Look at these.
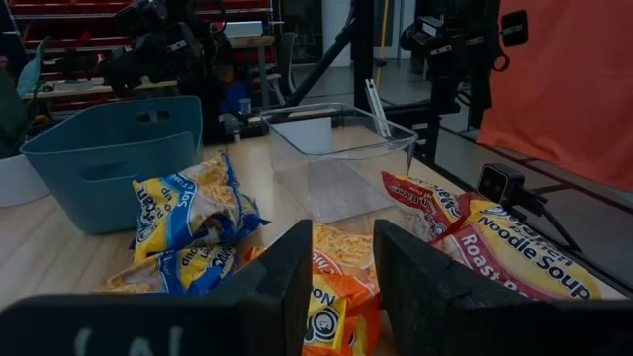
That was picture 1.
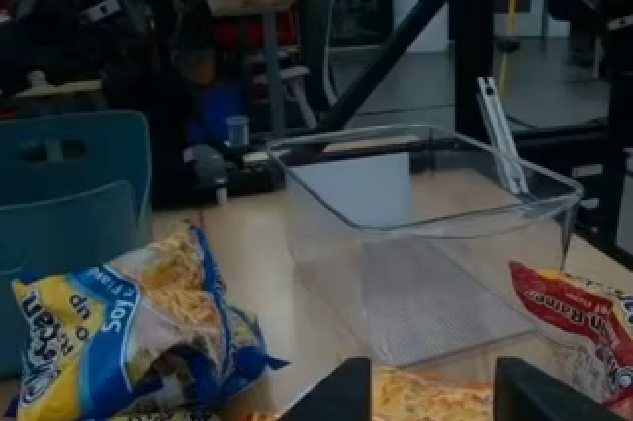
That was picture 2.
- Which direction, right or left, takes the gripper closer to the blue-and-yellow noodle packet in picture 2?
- Left
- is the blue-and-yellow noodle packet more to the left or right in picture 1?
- Left
